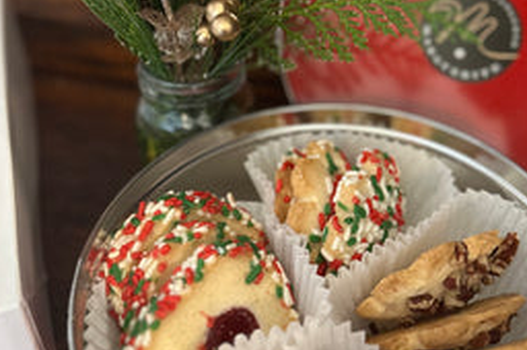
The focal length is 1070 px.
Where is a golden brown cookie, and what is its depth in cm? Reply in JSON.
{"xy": [451, 332], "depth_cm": 37.3}
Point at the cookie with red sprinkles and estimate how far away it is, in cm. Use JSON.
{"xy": [188, 295], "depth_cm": 36.7}
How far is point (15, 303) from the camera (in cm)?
37.9
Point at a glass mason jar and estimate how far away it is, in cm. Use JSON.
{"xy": [186, 106], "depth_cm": 45.0}
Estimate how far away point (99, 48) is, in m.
0.59
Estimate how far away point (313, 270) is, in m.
0.39
